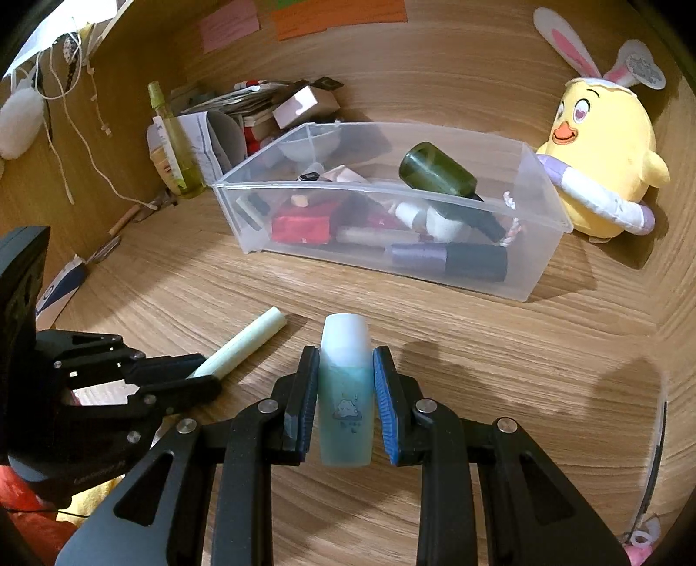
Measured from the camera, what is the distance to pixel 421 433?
6.9 cm

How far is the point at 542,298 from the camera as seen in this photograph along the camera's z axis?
0.546 feet

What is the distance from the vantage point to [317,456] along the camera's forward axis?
123mm

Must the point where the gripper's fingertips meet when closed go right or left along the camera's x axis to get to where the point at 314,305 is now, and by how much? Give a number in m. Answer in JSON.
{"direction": "left", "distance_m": 0.022}

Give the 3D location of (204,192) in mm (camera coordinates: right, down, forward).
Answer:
(-232, -161, 386)

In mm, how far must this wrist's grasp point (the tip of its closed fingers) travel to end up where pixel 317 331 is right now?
54

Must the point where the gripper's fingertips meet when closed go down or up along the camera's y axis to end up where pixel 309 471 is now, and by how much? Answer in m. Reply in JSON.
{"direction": "down", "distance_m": 0.059}

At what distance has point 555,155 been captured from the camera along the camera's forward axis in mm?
176

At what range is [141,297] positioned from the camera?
0.763ft

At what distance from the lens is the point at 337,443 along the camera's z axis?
98mm

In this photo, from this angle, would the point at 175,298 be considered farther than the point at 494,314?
Yes

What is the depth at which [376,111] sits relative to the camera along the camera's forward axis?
13.22 inches

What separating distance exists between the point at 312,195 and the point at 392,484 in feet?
0.58

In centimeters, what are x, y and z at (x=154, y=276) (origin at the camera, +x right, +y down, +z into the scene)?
(-21.7, -1.5, 25.3)

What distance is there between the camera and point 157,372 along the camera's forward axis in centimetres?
13.4

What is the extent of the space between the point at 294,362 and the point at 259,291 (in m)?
0.07

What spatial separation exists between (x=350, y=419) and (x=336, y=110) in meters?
0.41

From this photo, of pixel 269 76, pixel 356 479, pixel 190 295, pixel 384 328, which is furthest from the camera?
pixel 269 76

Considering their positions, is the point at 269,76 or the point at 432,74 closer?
the point at 432,74

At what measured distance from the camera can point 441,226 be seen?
149 mm

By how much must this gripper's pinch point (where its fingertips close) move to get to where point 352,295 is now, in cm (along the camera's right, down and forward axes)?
(0.6, -3.2, 6.7)

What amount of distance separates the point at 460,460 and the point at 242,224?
228 mm

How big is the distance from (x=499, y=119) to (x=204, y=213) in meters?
0.43

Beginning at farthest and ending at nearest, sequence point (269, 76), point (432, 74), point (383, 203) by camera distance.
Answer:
point (269, 76) → point (432, 74) → point (383, 203)

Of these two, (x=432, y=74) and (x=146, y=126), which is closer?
(x=432, y=74)

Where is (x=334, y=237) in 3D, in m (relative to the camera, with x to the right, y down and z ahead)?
(-0.007, -0.038, 0.195)

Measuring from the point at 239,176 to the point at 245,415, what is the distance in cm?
20.5
